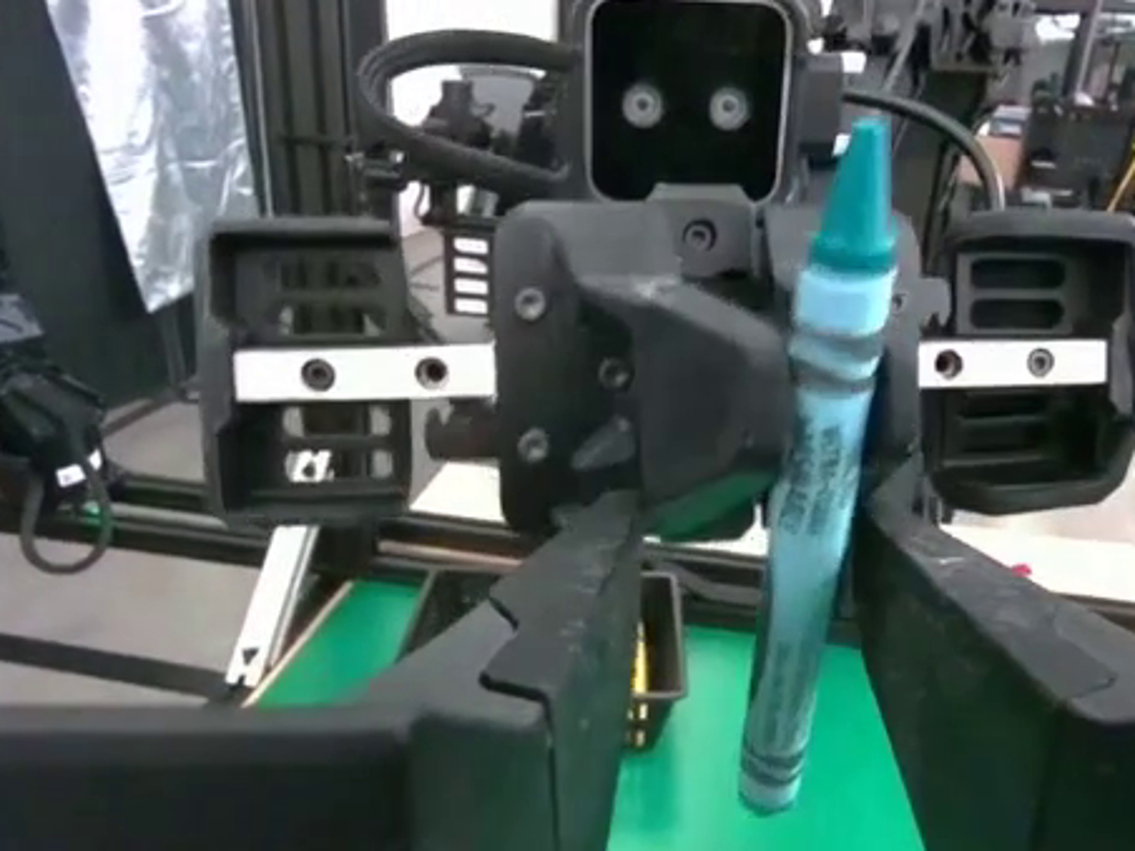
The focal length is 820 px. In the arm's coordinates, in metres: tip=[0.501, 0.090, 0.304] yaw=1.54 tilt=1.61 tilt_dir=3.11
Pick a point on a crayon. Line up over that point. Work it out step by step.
Crayon: at (814, 458)
Going straight down, the gripper lands at: (761, 541)
Error right in the image ≈ 0.002 m
Error up in the image ≈ -0.015 m (measured in the arm's xy plane; from this camera angle, the point appears above the landing spot)
Image right, in the arm's axes = (cos(yaw), sin(yaw)) = (cos(1.54), sin(1.54)) = (0.031, 1.000)
Image up, in the arm's axes = (-sin(yaw), cos(yaw)) = (-1.000, 0.031)
Move = error right × image right + error up × image up = 0.002 × (0.031, 1.000) + (-0.015) × (-1.000, 0.031) = (0.015, 0.002) m
New position = tip + move = (0.501, 0.090) + (0.015, 0.002) = (0.516, 0.092) m
Distance to move = √(0.015² + 0.002²) = 0.015 m
Lined up before the move (within 0.02 m)? 0.015 < 0.02, so yes
